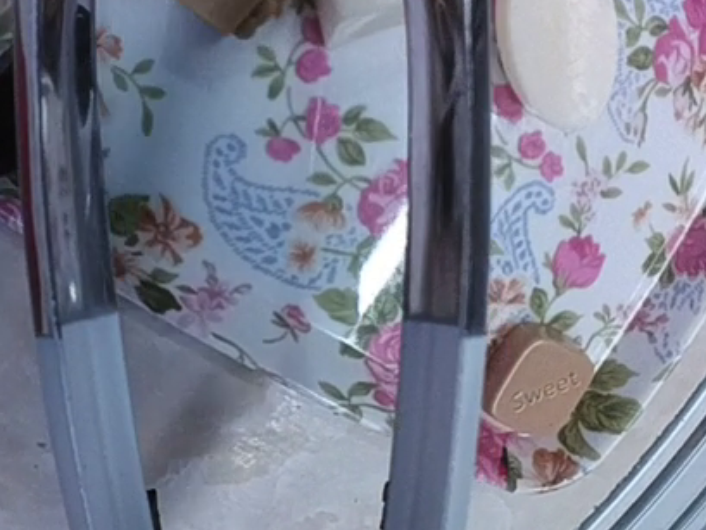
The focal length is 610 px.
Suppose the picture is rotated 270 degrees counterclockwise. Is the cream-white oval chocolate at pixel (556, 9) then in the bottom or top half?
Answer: bottom
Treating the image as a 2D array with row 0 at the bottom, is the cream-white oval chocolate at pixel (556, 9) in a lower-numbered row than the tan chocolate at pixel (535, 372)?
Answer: no
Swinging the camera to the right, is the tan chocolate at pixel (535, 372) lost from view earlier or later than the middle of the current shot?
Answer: later
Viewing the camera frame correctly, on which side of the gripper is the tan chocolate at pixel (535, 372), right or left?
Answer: right
